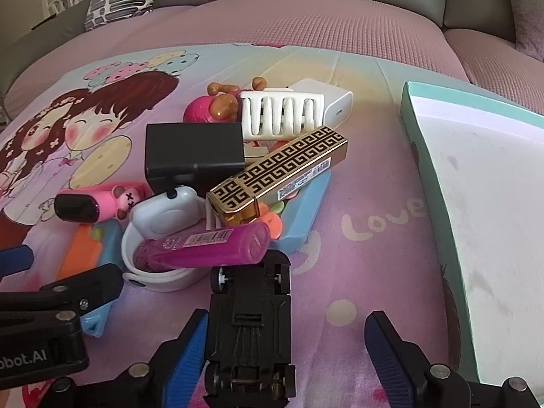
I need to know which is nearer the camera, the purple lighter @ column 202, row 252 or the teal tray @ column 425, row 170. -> the purple lighter
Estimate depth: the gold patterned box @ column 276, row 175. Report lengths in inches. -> ~5.4 in
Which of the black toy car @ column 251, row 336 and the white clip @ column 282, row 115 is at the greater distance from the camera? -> the white clip
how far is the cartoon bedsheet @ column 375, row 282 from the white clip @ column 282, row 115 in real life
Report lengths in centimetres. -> ~11.0 cm
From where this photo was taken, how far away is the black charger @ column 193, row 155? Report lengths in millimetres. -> ~128 mm
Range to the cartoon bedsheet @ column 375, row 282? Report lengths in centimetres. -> ~13.7 cm
